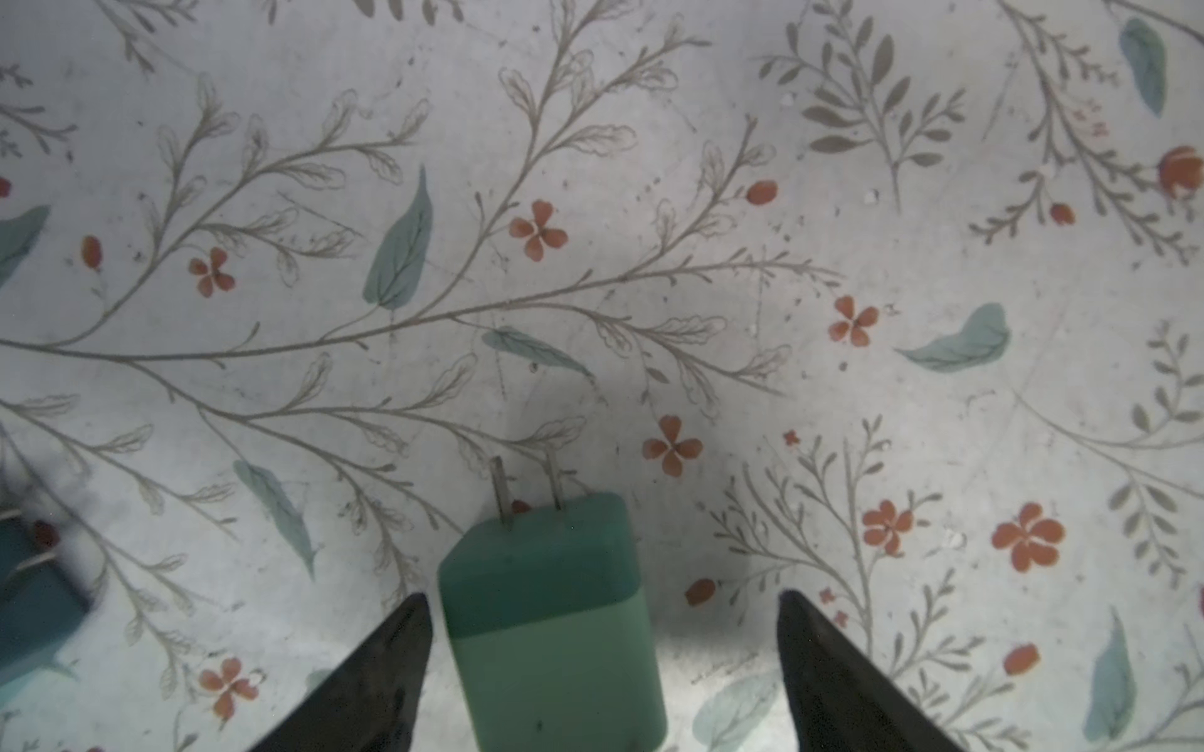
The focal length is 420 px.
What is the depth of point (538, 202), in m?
0.11
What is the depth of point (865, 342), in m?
0.11
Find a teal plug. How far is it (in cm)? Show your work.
Pixel: (541, 588)
Edge pixels: (447, 628), (642, 591)
Size in pixels = √((642 - 447)² + (628 - 591)²) = 198 px
Actual size ≈ 4.0 cm
Distance = focal length · actual size / size in pixels = 420 · 4.0 / 198 = 8.5 cm
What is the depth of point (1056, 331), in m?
0.11
